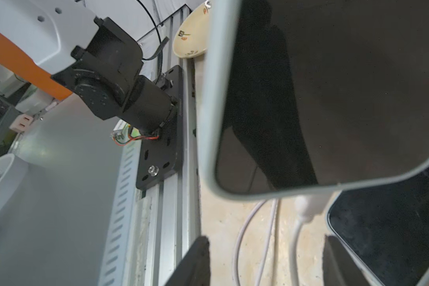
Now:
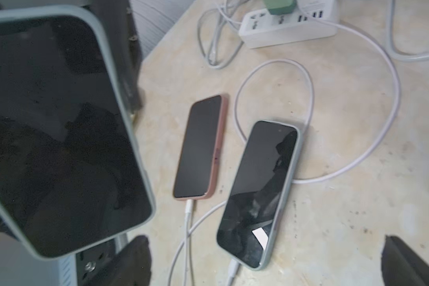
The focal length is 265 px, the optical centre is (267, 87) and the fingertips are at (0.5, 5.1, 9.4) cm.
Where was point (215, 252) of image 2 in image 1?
[317, 231]
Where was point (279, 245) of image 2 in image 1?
out of view
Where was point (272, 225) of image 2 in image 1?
out of view
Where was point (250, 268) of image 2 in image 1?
out of view
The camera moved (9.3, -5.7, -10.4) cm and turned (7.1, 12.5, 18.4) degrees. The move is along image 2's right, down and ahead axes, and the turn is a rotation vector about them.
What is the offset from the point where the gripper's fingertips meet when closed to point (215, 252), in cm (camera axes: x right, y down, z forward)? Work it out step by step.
In image 1: (317, 231)
Lens distortion: small
Without the rotation = (317, 231) rotated by (-7.1, -12.5, -18.4) degrees = (311, 254)
Parallax in x = 311 - 215 = 96 px
Pixels from centre = 311 - 267 = 44 px
Depth = (focal length × move right - pixels from centre × move ahead) / parallax = (265 × 9.3 - 44 × (-10.4)) / 96 = (2464.5 - (-457.6)) / 96 = 2922.1 / 96 = 30.4 cm
Right of the camera ≈ -6.0 cm
Down from the camera ≈ 17.6 cm
Offset = (right, down, depth) - fingertips = (-6.0, 17.6, 30.4) - (0.5, 5.1, 9.4) = (-6.5, 12.5, 21.0) cm
Between the fingers? no
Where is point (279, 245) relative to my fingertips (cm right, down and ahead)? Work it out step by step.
In image 1: out of view, so can't triangulate
Depth by eye ≈ 27.3 cm
Right of the camera ≈ 1.2 cm
Down from the camera ≈ 15.1 cm
Offset = (right, down, depth) - fingertips = (1.2, 15.1, 27.3) - (0.5, 5.1, 9.4) = (0.7, 10.0, 17.9) cm
Between the fingers? no
